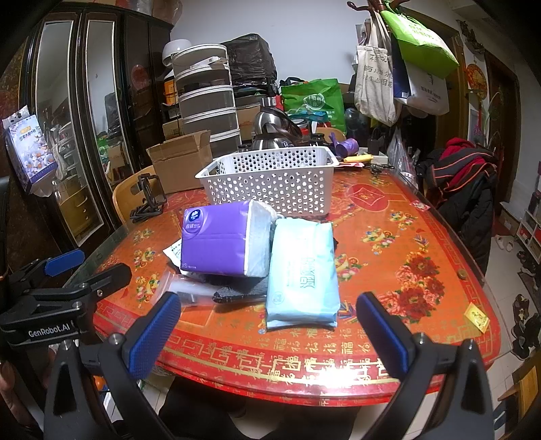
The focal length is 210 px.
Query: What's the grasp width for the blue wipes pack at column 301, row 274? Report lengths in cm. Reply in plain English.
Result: Roughly 8.7 cm.
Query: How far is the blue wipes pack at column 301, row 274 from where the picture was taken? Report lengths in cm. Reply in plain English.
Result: I'd estimate 24.9 cm.
